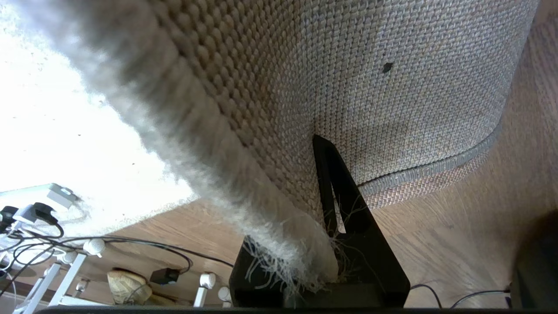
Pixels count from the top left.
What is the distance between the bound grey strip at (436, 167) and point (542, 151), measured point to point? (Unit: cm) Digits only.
26.6
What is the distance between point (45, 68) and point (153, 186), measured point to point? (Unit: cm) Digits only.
23.6
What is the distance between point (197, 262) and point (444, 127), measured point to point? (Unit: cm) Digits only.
78.8
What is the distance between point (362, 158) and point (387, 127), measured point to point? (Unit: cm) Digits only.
2.2
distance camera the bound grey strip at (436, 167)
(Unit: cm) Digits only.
18.4
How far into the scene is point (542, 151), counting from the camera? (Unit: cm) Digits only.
34.1
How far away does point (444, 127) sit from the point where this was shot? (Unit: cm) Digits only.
16.5
